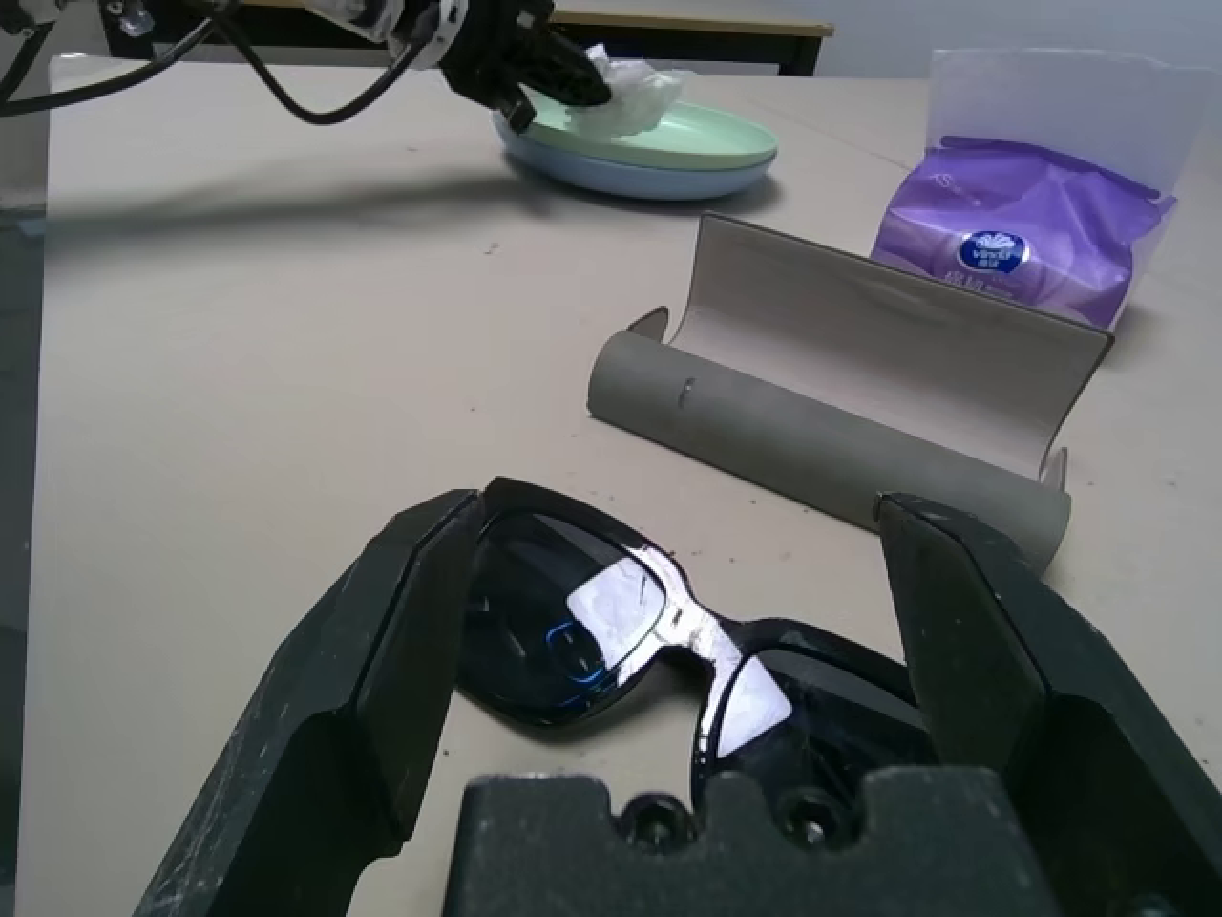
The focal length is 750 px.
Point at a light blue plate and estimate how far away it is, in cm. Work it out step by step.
Position in the image: (642, 182)
Endpoints: (506, 149), (750, 183)
Apparent size = √((750 − 506)² + (183 − 149)²) = 246 px
True size ≈ 15.0 cm
Depth = focal length × true size ÷ apparent size = 750 × 15.0 ÷ 246 = 45.7 cm
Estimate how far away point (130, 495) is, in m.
0.198
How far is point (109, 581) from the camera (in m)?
0.175
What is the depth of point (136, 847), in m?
0.130
